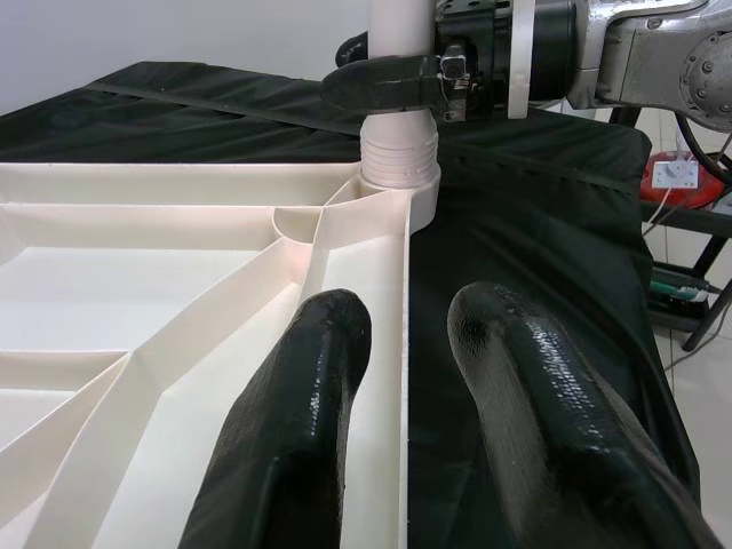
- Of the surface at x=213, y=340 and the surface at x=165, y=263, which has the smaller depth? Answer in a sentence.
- From the camera's viewpoint, the closer of the surface at x=213, y=340 and the surface at x=165, y=263 is the surface at x=213, y=340.
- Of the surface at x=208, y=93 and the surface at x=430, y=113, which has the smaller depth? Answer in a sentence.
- From the camera's viewpoint, the closer of the surface at x=208, y=93 and the surface at x=430, y=113 is the surface at x=430, y=113.
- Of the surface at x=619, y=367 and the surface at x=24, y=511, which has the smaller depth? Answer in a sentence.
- From the camera's viewpoint, the closer of the surface at x=619, y=367 and the surface at x=24, y=511 is the surface at x=24, y=511.
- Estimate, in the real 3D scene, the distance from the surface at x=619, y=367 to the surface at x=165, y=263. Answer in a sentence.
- Between the surface at x=619, y=367 and the surface at x=165, y=263, the distance is 24.2cm.
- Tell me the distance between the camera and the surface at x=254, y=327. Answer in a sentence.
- Looking through the camera, the surface at x=254, y=327 is about 21.6cm away.
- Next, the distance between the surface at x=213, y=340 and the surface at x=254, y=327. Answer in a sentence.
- The vector from the surface at x=213, y=340 to the surface at x=254, y=327 has a length of 2.0cm.
